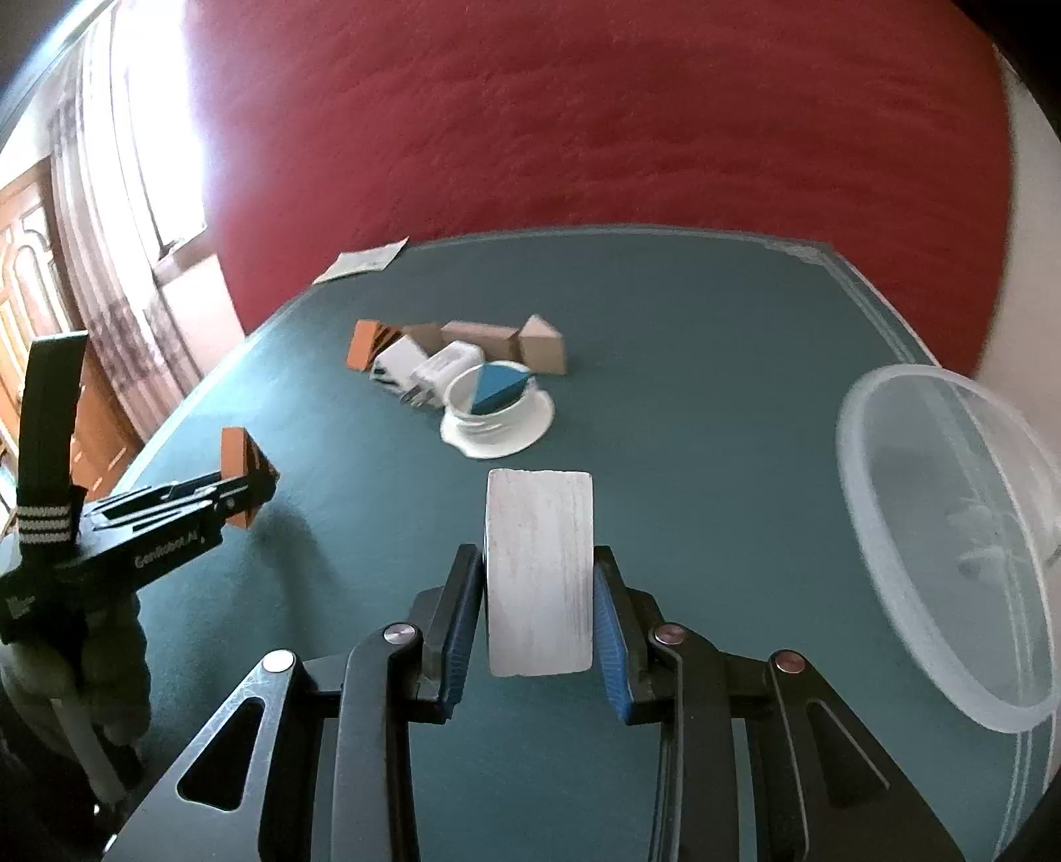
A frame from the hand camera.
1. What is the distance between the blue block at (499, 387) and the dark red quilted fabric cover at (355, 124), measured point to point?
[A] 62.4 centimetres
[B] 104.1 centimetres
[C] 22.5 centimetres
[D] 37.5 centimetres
A
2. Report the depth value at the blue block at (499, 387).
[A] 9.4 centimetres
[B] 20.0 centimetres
B
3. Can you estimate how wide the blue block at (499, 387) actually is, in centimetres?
2.2 centimetres.
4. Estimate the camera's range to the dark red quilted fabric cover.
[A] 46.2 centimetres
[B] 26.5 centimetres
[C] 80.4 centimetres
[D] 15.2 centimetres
A
